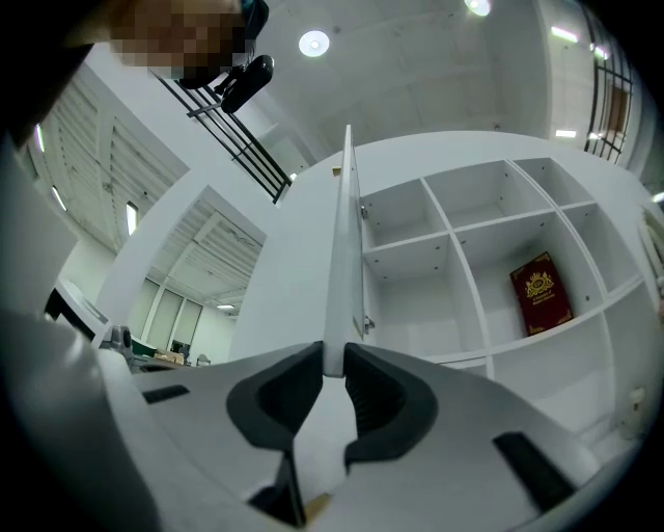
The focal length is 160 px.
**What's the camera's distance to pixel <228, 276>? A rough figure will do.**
277 centimeters

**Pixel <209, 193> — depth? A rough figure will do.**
106 centimeters

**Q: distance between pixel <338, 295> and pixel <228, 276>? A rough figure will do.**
340 centimeters

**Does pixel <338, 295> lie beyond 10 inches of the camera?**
no

